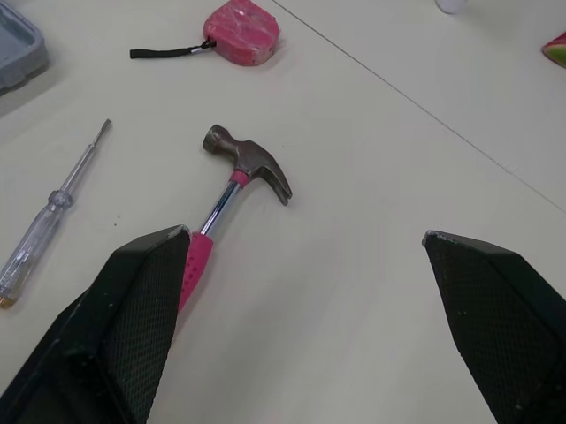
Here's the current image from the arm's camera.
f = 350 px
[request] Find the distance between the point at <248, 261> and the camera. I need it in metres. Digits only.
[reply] 0.221
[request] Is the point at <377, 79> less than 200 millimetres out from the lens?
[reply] No
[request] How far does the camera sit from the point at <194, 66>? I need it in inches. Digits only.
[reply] 10.8
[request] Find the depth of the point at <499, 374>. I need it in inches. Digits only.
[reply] 2.8
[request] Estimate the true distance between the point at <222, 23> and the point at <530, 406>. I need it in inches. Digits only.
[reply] 12.0
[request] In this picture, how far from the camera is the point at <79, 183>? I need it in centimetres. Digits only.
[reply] 21.8
